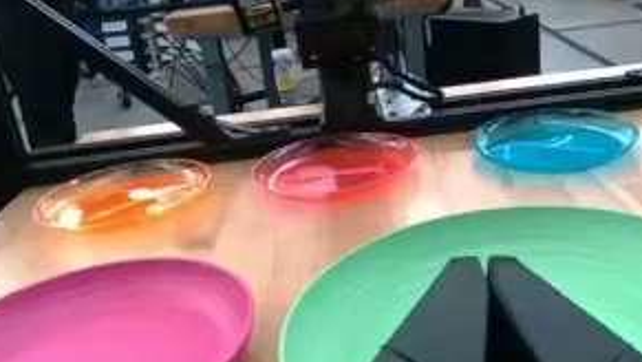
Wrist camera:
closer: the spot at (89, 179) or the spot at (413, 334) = the spot at (413, 334)
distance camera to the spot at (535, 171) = 61 centimeters
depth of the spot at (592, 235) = 44 centimeters
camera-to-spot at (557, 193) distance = 56 centimeters
